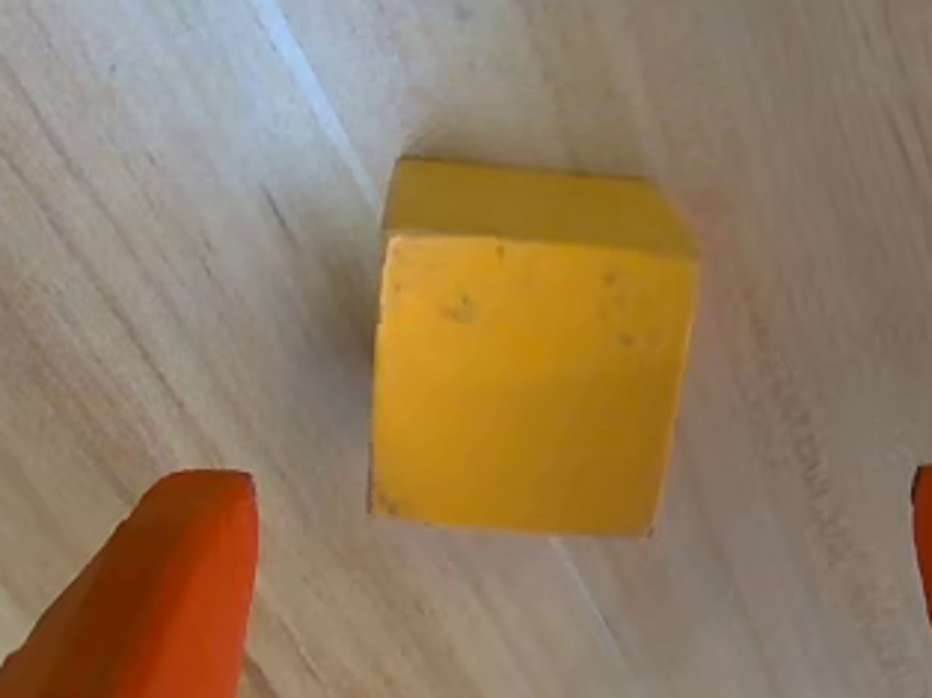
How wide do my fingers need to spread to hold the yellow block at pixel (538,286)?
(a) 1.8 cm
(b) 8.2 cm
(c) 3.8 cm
(c)
